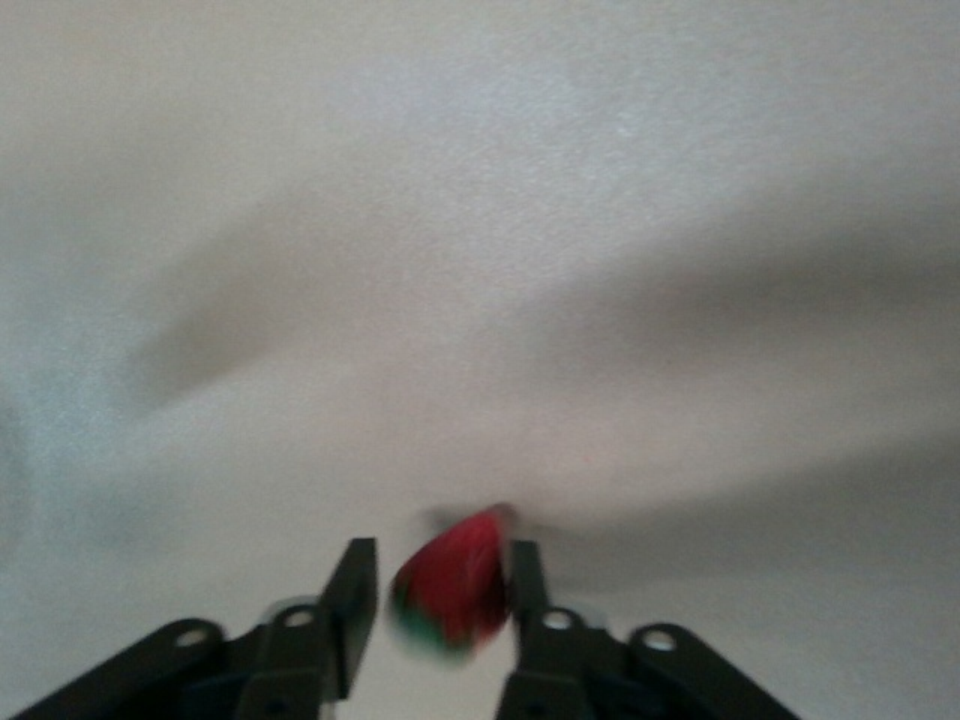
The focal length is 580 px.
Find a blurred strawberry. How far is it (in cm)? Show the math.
Location: (458, 585)
Opposite edges: (405, 633), (509, 550)
Span in pixels = √((509 − 405)² + (633 − 550)²) = 133 px
True span ≈ 3.4 cm
Depth = focal length × true span / span in pixels = 580 × 3.4 / 133 = 14.8 cm
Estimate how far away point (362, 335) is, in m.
0.171
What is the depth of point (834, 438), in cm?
13.3
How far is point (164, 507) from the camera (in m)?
0.218
